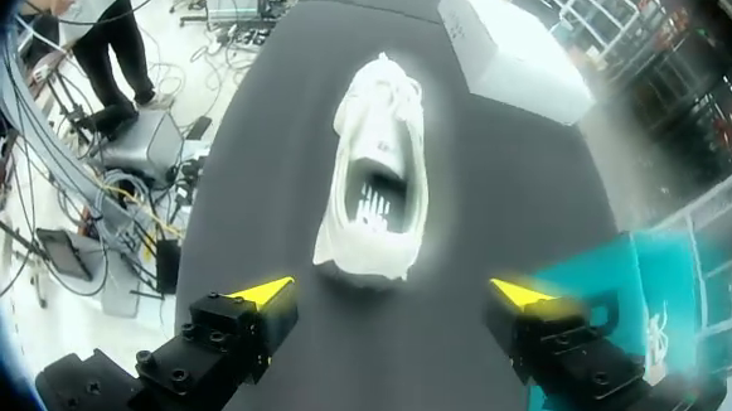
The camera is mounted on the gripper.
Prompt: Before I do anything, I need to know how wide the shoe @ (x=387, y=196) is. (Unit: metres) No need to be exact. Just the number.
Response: 0.08

